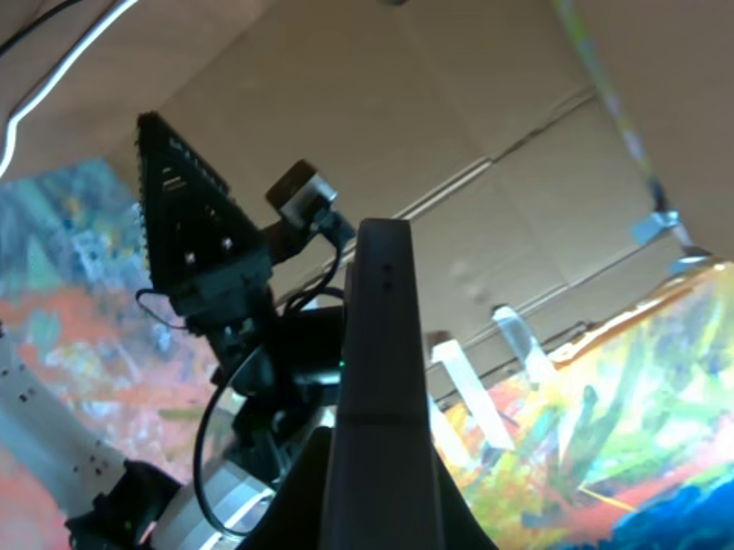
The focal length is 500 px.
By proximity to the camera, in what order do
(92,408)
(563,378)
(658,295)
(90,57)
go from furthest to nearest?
(92,408) > (563,378) > (658,295) > (90,57)

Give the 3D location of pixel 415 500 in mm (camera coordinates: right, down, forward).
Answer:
(6, 28, 62)

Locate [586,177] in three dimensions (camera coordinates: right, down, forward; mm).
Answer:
(401, -178, 919)

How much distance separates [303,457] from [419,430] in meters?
0.02

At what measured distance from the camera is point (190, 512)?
44.0 centimetres

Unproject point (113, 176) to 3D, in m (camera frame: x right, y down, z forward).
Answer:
(-0.502, -0.196, 0.967)

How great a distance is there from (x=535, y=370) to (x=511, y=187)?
40.0 centimetres

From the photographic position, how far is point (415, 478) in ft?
0.21

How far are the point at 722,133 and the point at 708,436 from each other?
2.626 feet

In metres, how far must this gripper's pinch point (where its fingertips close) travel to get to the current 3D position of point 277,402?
0.30

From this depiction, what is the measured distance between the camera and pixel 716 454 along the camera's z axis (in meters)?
1.12

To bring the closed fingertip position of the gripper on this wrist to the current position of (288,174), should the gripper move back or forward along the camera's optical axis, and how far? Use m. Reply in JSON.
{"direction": "forward", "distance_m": 0.275}

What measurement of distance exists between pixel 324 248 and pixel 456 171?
290 mm

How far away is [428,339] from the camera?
1052mm

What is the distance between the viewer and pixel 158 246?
0.873 feet

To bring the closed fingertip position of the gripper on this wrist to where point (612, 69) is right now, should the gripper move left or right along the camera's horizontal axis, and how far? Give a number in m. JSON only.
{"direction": "right", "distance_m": 0.377}

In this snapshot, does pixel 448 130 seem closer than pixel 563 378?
Yes

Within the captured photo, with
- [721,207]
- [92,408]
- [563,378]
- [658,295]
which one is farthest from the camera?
[92,408]

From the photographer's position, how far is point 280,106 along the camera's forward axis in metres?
0.89

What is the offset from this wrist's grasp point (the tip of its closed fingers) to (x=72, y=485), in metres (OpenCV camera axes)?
(-0.280, 0.169, 0.372)

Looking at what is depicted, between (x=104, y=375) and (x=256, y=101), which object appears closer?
(x=256, y=101)

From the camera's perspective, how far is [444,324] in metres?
1.04

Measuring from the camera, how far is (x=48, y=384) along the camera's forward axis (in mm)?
1132

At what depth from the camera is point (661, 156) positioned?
783mm

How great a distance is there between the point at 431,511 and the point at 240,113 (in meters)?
0.93

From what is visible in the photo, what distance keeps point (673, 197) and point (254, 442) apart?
2.583 feet

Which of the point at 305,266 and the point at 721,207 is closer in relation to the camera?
the point at 721,207
